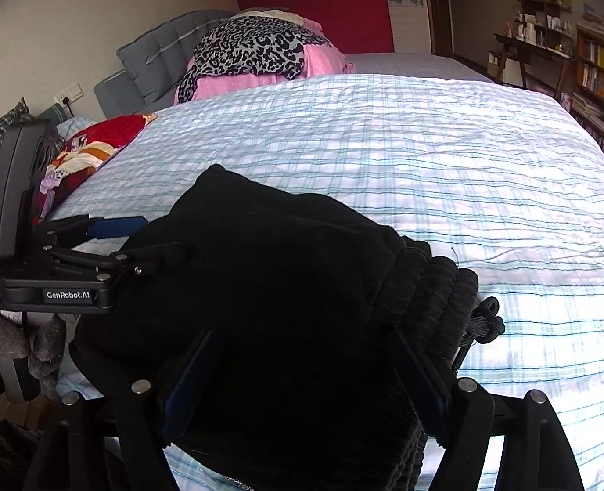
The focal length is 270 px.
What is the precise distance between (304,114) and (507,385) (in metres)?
0.568

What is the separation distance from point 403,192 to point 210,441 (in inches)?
11.54

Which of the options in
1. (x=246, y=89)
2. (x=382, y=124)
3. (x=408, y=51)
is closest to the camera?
(x=382, y=124)

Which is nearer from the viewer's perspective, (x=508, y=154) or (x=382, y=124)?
(x=508, y=154)

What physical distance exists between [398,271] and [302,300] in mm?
50

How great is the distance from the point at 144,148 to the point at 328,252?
0.683 metres

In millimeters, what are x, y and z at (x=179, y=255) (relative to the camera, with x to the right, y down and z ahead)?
(-80, 6, 165)

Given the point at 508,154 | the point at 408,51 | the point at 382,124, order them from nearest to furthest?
the point at 508,154 < the point at 382,124 < the point at 408,51

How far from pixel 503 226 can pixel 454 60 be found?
2534 mm

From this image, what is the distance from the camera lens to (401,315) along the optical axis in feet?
0.377

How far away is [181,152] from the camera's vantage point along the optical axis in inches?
20.21

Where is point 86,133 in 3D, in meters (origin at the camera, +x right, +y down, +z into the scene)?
(-0.763, -0.413, 0.671)

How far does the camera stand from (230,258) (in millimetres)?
162

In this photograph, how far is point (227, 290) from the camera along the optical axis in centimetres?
14.7

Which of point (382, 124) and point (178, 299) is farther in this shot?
point (382, 124)

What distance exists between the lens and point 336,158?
14.56 inches

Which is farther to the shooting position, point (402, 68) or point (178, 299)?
point (402, 68)

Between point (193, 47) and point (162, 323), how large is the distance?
207.9 centimetres

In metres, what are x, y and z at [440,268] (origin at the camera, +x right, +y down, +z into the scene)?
(0.071, 0.011, 0.126)

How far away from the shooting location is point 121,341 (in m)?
0.138

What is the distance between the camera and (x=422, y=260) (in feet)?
0.432

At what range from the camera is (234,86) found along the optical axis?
1.013m

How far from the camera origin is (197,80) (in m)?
0.983
